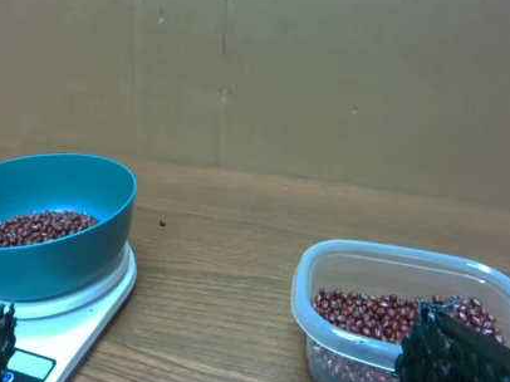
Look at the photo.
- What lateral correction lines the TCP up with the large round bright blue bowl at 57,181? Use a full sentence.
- The lateral shift required before the jaws line up with the large round bright blue bowl at 57,181 is 161 millimetres left.
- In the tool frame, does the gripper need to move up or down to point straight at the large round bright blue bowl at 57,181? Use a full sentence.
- In gripper coordinates, pointing straight at the large round bright blue bowl at 57,181 requires the gripper to move down.
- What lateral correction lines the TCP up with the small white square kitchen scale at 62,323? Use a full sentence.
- The lateral shift required before the jaws line up with the small white square kitchen scale at 62,323 is 117 millimetres left.
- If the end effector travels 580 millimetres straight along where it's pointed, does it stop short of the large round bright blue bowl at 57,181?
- no
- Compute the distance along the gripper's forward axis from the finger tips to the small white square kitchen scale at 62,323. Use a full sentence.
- Along the gripper's pointing direction, the small white square kitchen scale at 62,323 lies ahead of the fingertips by 164 millimetres.
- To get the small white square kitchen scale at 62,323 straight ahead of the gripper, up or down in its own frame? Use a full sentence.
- For pointing at the small white square kitchen scale at 62,323, the required vertical shift in the tool frame is down.
